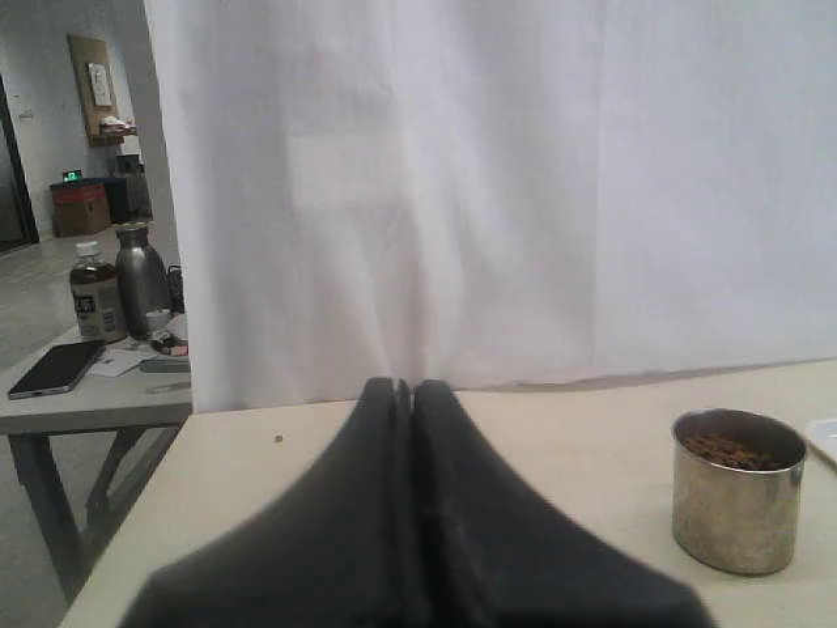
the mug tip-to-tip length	11.2cm
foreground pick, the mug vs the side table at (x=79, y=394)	the mug
